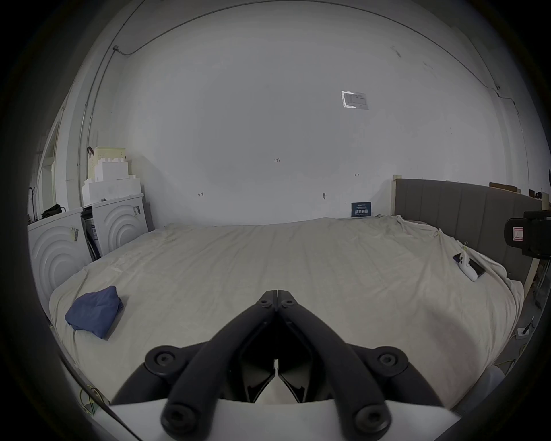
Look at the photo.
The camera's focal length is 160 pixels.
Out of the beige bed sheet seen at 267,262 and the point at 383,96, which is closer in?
the beige bed sheet seen at 267,262
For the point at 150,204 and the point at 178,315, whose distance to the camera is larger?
the point at 150,204
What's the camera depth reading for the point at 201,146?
roughly 113.6 cm
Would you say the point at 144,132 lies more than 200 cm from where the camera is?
nope
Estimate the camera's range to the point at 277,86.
roughly 98.4 cm
